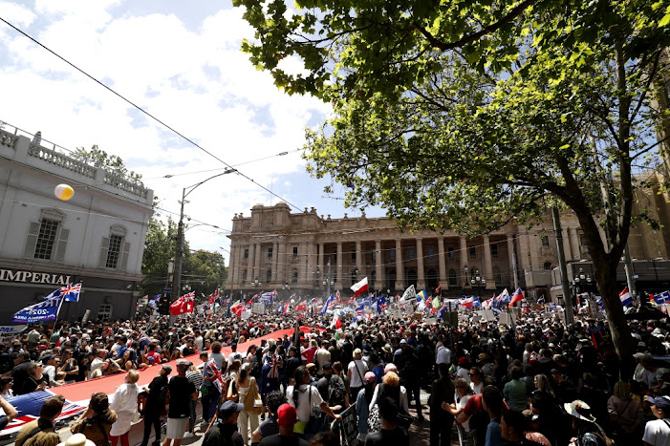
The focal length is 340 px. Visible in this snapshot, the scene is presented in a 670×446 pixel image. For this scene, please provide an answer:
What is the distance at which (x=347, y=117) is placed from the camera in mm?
9948

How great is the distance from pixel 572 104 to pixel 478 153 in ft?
7.44

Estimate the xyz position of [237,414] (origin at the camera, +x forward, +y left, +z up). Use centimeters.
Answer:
(423, 120, -236)

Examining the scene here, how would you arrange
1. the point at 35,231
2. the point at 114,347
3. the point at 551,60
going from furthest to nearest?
1. the point at 35,231
2. the point at 114,347
3. the point at 551,60

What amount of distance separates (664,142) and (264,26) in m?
19.8

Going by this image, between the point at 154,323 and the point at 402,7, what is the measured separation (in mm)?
22833

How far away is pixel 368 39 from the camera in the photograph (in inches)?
178

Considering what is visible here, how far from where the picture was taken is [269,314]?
34.8 m

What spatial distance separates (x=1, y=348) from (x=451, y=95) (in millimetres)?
16254

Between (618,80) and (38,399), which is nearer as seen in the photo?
(38,399)

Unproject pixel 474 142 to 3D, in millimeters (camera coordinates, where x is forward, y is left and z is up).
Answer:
(9018, -3692, 2118)

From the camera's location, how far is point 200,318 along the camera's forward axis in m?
29.6

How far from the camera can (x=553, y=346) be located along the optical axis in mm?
10305

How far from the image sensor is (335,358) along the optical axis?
981cm

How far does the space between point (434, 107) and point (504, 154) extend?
3.06m

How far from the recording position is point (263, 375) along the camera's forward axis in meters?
8.90

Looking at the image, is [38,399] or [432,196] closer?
[38,399]

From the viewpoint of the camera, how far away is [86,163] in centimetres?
2280

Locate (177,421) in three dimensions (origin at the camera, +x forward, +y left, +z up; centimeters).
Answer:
(602, 276, -349)

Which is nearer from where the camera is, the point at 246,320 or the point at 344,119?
the point at 344,119

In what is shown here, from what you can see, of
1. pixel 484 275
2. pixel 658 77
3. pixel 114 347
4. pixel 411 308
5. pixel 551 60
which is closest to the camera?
pixel 551 60

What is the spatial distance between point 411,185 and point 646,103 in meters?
6.42

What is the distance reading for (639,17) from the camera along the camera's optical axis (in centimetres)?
575
